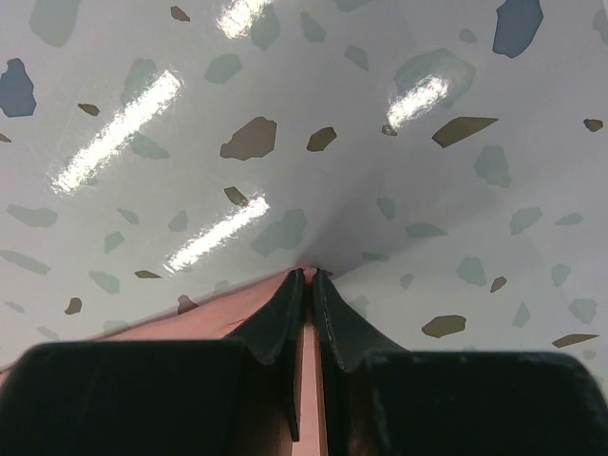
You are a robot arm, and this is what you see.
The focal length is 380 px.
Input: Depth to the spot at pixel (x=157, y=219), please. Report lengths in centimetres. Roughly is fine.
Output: 14 cm
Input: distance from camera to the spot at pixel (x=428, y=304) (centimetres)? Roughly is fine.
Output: 16 cm
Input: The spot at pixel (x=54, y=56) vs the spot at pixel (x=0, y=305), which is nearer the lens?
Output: The spot at pixel (x=54, y=56)
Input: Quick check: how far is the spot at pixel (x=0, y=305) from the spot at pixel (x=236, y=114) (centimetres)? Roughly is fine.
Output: 15 cm
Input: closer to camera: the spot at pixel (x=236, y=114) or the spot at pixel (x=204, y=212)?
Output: The spot at pixel (x=236, y=114)
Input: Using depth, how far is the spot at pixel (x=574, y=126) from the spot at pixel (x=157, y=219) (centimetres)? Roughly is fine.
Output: 14 cm
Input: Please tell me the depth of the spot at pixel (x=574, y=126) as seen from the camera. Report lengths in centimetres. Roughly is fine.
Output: 11 cm
